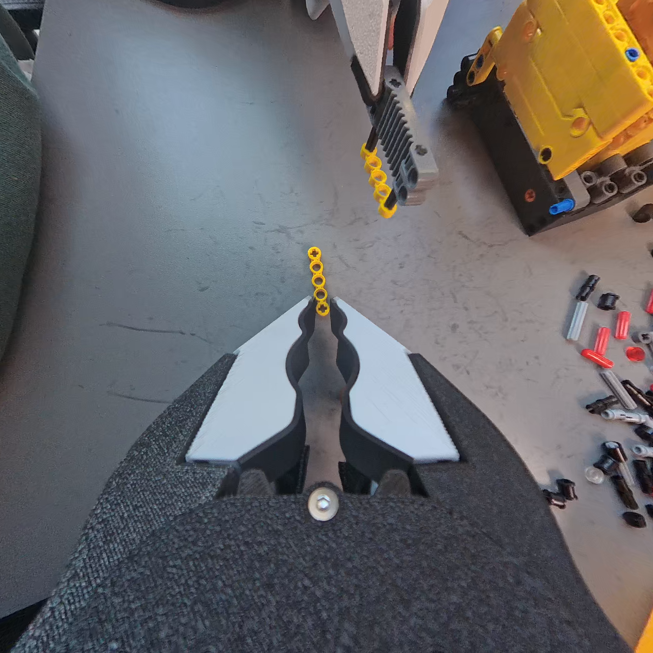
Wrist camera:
Query: Compute the depth of the spot at pixel (51, 212) in camera coordinates. Use centimetres. Tell me briefly.
Result: Roughly 15.8 centimeters.
Query: Please report the distance between the lens and the spot at pixel (555, 58). Use centimetres. Tell me briefly.
Result: The spot at pixel (555, 58) sits about 11.3 centimeters away.
Query: depth of the spot at pixel (22, 532)
Use centimetres. Tell me briefly.
Result: Around 13.7 centimeters.
Query: Find the distance between the spot at pixel (486, 267) and the camera. Use centimetres. Tell me briefly.
Result: 16.2 centimeters.
Query: What's the camera depth reading for the spot at pixel (438, 252) in centimetres? Tell me briefly.
Result: The depth is 16.2 centimeters.
Query: Report the point-to-point distance between the spot at pixel (438, 252) and the spot at pixel (193, 84). Use centimetres. Tell me briefly.
Result: Estimated: 18.3 centimeters.
Query: Could you estimate how far the spot at pixel (57, 72) is from the camera in centimetres? Tell me briefly.
Result: I'd estimate 16.8 centimeters.
